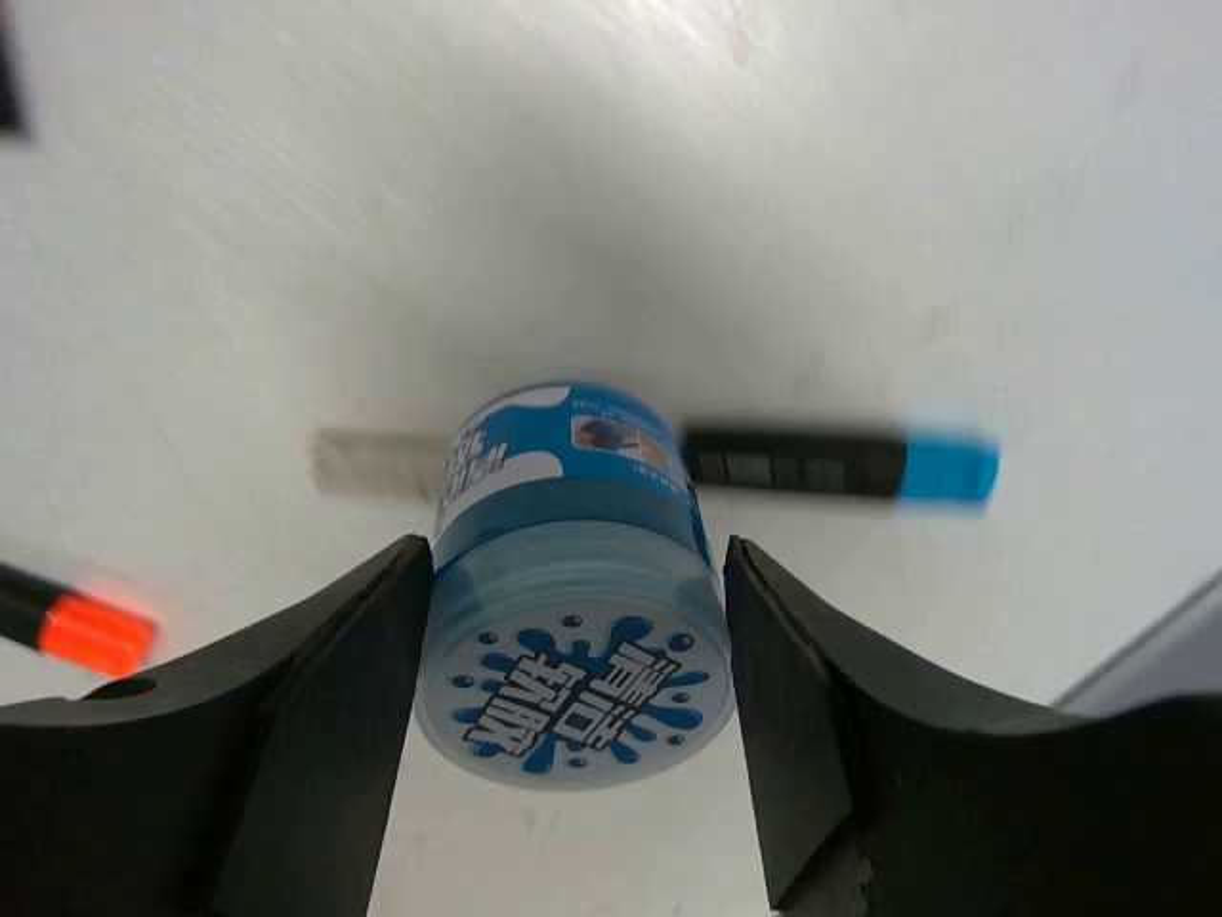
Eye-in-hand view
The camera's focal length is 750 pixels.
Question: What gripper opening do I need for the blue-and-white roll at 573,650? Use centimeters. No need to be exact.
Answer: 5

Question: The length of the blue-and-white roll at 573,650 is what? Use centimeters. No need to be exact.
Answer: 9

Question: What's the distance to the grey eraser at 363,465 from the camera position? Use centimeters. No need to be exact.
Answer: 25

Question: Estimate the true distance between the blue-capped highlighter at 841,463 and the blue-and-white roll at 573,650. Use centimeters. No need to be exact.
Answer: 14

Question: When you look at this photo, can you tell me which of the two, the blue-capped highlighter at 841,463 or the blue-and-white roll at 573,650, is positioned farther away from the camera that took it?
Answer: blue-capped highlighter

